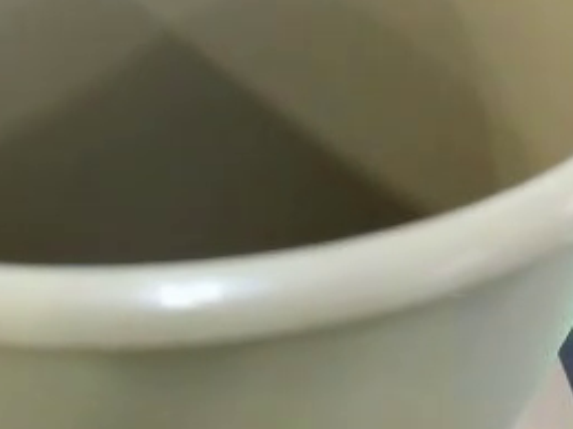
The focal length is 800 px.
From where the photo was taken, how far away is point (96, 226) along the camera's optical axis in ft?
0.42

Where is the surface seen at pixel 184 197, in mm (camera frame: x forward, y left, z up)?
(131, 17, 3)

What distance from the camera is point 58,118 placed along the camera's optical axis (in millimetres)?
119

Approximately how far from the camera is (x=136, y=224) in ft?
0.43

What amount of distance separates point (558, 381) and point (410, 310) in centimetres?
45.9

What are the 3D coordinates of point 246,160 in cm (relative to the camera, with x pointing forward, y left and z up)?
(12.9, 0.6, 0.9)

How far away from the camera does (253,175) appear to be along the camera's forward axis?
130 millimetres

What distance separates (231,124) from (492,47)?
0.04 meters

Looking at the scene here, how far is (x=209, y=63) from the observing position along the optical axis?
12.2 centimetres

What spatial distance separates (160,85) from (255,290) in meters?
0.08

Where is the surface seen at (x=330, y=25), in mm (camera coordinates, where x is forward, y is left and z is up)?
(116, -7, 28)

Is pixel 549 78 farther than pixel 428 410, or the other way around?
pixel 549 78

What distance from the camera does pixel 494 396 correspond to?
0.07 m

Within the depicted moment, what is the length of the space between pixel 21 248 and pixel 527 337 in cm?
8.6

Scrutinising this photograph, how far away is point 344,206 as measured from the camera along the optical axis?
12.9cm

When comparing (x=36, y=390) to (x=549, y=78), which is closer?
(x=36, y=390)

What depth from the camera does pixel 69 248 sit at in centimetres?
12.6

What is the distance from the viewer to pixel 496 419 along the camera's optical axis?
0.07m
